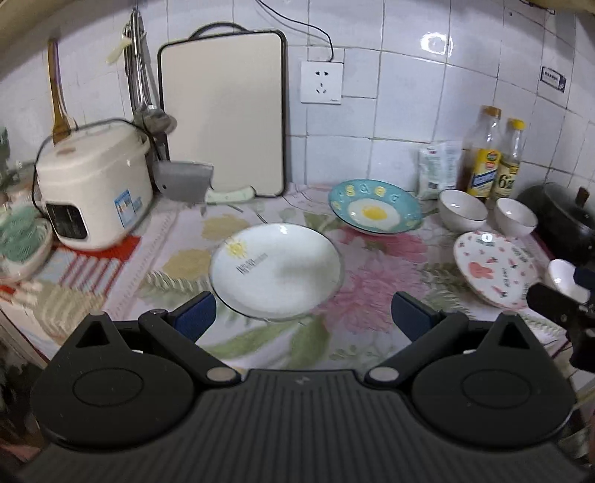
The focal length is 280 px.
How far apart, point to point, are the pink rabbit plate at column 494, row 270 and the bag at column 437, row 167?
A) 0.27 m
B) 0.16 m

A

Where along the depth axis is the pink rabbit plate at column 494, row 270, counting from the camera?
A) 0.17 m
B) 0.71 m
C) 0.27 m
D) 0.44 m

D

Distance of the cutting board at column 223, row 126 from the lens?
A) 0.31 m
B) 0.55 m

B

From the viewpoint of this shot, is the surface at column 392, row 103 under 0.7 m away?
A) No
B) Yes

B

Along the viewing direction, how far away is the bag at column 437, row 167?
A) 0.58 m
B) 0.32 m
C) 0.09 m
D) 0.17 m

A

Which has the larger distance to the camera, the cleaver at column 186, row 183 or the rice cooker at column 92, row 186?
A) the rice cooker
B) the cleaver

B

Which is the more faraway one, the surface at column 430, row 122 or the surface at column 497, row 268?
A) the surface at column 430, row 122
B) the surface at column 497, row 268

A

